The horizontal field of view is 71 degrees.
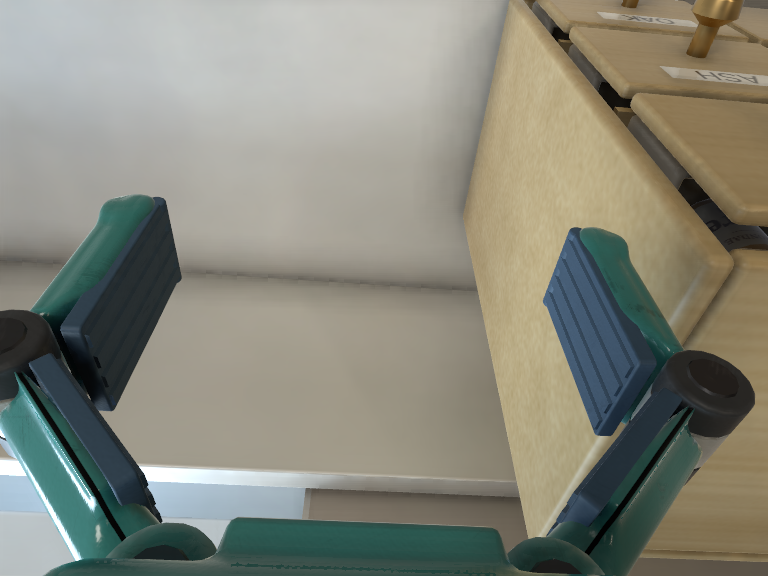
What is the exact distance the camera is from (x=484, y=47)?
34.3 centimetres

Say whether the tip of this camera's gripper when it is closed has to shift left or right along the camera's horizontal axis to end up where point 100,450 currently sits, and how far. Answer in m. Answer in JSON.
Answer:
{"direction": "left", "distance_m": 0.036}

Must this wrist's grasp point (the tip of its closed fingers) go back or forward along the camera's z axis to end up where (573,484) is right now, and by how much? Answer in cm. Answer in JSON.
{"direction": "forward", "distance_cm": 5.6}

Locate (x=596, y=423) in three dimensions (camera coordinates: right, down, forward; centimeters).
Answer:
(4.4, 2.8, 11.1)

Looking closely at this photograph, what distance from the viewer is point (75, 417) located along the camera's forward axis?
0.079 m

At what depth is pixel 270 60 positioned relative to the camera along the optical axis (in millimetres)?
348

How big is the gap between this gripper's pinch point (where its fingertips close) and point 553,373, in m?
0.116

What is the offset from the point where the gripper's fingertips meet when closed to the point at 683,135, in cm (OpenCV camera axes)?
(9.3, -3.6, 2.3)

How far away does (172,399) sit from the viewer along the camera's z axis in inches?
14.24

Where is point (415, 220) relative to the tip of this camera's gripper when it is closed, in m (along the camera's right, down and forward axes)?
(0.029, -0.045, 0.293)

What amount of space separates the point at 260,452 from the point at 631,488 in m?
0.293

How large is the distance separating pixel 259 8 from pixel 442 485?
1.044ft

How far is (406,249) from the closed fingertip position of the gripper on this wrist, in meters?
0.313

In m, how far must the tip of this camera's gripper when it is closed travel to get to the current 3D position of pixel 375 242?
0.308

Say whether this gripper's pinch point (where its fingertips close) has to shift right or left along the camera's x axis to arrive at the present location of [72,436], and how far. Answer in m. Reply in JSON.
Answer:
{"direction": "left", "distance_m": 0.041}

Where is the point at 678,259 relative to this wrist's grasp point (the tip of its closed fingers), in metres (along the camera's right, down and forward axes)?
(0.079, 0.002, 0.001)

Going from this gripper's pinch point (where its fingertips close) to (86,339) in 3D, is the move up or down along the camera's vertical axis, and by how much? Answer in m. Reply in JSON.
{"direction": "down", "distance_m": 0.019}

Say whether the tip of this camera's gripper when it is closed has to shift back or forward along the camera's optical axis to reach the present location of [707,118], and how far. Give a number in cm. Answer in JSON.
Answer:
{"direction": "forward", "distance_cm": 3.5}

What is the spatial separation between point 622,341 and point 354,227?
1.121 feet

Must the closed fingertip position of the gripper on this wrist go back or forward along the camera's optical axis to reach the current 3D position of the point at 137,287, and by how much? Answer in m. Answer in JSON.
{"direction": "back", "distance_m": 0.024}
